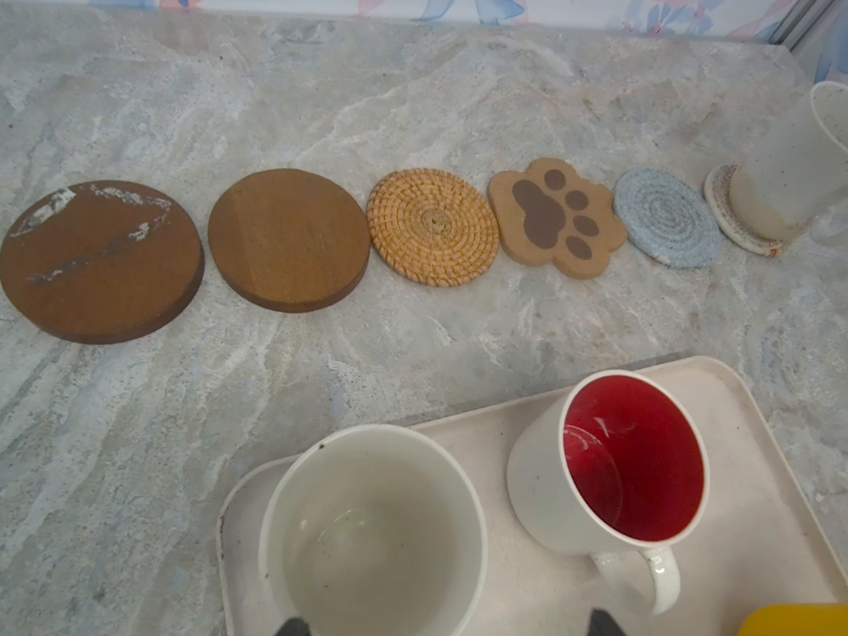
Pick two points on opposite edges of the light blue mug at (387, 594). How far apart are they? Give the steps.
Real span: about 7.6 cm
Opposite edges: (259, 561), (470, 616)
Span in pixels = sqrt((470 - 259)^2 + (616 - 561)^2) = 218 px
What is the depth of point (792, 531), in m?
0.327
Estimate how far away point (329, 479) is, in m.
0.199
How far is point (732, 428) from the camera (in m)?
0.349
